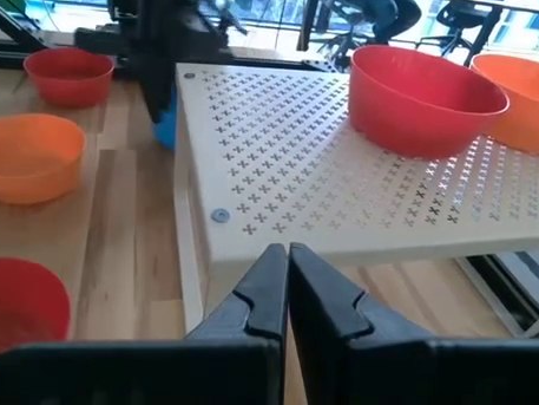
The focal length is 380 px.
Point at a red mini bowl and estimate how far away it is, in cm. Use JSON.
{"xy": [428, 109], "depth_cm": 23.9}
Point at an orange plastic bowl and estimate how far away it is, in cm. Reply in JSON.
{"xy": [19, 152], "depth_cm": 42.7}
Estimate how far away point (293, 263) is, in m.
0.090
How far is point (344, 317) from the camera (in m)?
0.065
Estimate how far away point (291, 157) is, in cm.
25.1
